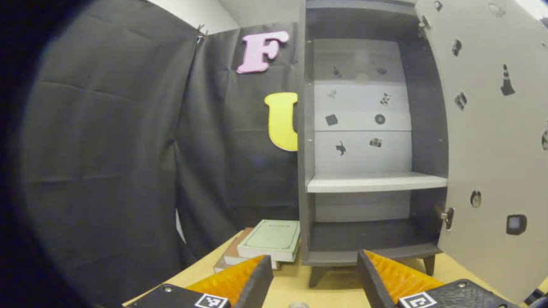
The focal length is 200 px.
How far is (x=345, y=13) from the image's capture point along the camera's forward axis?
0.486m

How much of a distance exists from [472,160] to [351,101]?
0.536m

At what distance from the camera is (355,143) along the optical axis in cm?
71.2

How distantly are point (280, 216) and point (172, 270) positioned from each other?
2.627ft

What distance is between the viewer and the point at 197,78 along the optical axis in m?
1.184

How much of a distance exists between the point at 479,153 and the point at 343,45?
75.3cm

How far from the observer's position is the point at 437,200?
39.5 centimetres

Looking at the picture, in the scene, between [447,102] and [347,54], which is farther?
[347,54]

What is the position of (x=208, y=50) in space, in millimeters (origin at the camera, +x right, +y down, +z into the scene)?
(-511, -829, 1202)

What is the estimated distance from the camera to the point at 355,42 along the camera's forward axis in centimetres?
71.5

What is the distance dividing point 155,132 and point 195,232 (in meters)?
0.716

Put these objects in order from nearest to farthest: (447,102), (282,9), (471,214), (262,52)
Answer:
(471,214) < (447,102) < (262,52) < (282,9)

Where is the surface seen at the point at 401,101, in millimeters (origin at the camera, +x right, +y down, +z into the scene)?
(503, -250, 660)

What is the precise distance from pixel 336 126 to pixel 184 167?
92.6 centimetres

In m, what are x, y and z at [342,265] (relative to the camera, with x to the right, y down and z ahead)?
(0.150, 0.306, 0.389)

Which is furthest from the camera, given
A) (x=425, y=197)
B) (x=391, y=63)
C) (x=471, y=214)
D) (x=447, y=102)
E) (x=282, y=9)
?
(x=282, y=9)

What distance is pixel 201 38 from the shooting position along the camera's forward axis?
1.229 m

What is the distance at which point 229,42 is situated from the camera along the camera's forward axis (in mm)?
1168

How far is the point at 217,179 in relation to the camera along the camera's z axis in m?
1.094

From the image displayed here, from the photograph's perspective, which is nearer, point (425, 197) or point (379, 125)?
point (425, 197)

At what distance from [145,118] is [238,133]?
576mm

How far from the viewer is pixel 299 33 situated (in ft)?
1.481

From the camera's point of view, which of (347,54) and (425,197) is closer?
(425,197)
